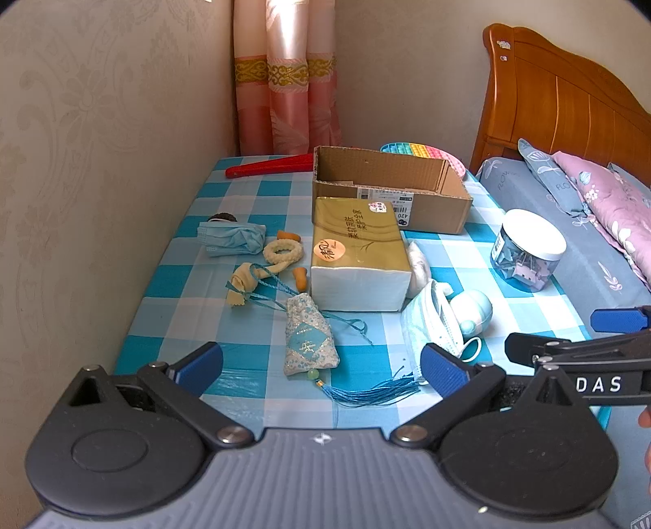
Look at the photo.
### What distance is the spot at (488, 355) from the camera at?
About 27.5 cm from the camera.

### Looking at this photo, what's the depth of the spot at (390, 377)?
Approximately 25.9 cm.

### I wonder if the spot at (276, 288) is further away from the camera than the spot at (77, 368). (Y/N)
Y.

### distance from camera to the spot at (434, 219)?
About 40.8 cm from the camera.

### The spot at (390, 377) and the spot at (276, 288): distance?
Close to 15.8 cm.

### Looking at this photo, would you say the spot at (549, 95) is nearer to the camera than the spot at (267, 350)? (Y/N)
N.

